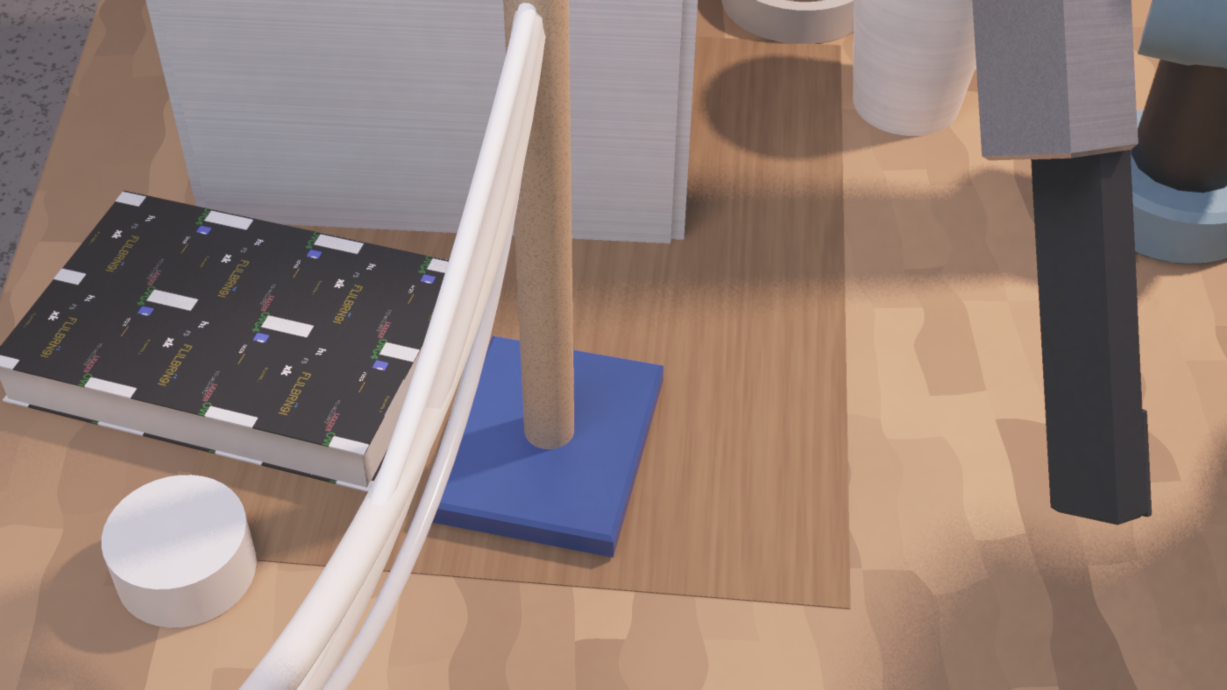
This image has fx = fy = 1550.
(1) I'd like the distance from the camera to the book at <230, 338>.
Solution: 28.5in
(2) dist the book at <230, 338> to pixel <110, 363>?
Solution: 2.1in
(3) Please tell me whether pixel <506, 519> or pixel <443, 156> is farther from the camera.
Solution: pixel <443, 156>
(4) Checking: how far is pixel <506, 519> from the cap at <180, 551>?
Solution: 5.4in
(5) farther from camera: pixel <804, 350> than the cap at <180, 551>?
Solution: yes
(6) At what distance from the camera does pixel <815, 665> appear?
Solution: 25.1in
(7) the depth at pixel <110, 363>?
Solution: 28.0in
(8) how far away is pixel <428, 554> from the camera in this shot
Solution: 26.5in
